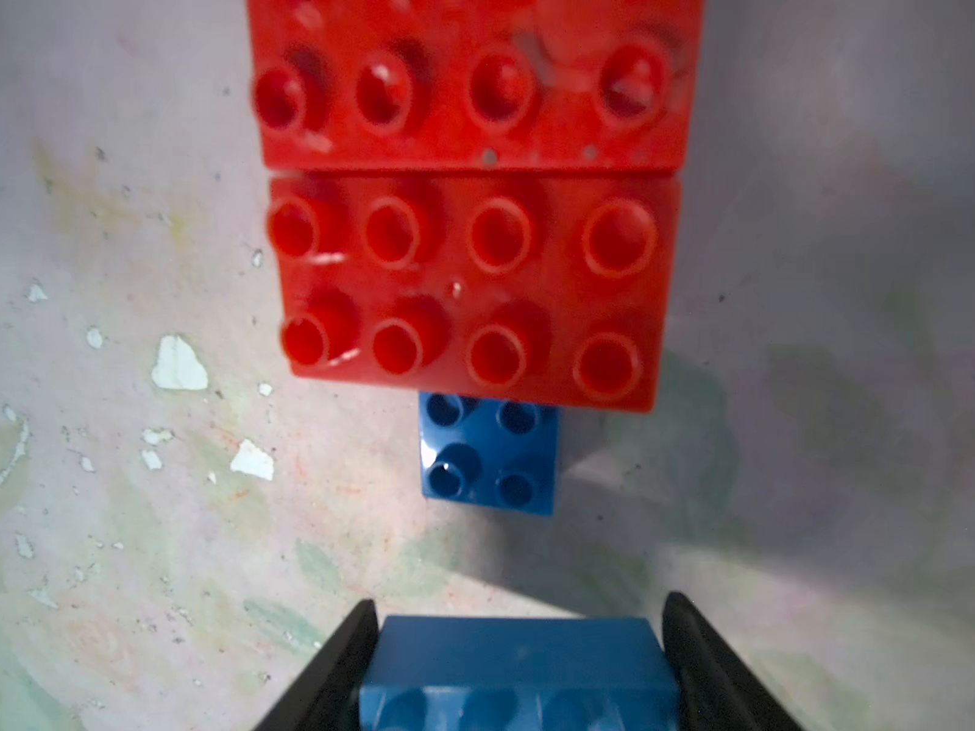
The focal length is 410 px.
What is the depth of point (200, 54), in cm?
10.3
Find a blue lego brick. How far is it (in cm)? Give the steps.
Position in the image: (457, 674)
Edge pixels: (366, 673), (671, 673)
Apparent size = 671 − 366 = 305 px
Real size ≈ 6.0 cm
Depth = focal length × real size ÷ apparent size = 410 × 6.0 ÷ 305 = 8.1 cm
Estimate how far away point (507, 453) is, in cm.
9.0
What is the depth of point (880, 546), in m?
0.100
